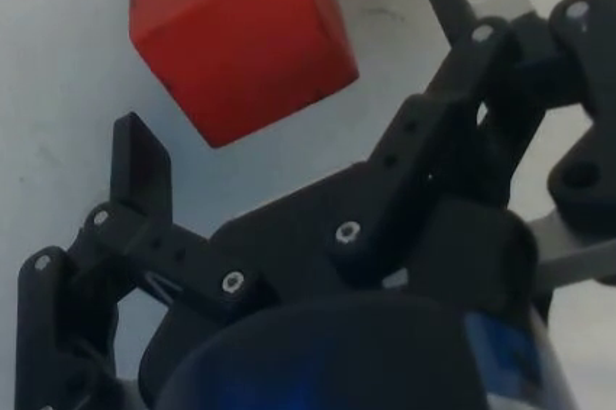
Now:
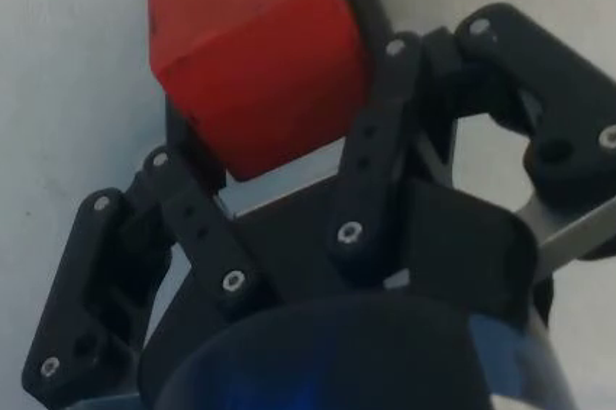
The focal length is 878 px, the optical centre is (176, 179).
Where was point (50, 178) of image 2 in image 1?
[43, 149]
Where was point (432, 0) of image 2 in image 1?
out of view
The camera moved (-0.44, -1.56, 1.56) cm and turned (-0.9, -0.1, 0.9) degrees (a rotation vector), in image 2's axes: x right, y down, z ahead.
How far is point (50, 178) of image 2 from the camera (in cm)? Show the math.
Same point in image 1: (43, 149)
Lens distortion: small
Without the rotation = (43, 149) rotated by (0.9, 0.1, -0.9) degrees = (44, 137)
Shift in y = 137 − 178 = -41 px
Pixels from centre = 137 − 179 = -42 px
Depth = (focal length × move down − pixels from centre × move ahead) ÷ shift = (878 × (-1.56) − (-42) × 1.56) ÷ (-41) = (-1369.68 − (-65.52)) ÷ (-41) = -1304.16 ÷ (-41) = 31.8 cm
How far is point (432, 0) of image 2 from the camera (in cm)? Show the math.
Same point in image 1: out of view, so can't triangulate
Depth by eye ≈ 26.8 cm
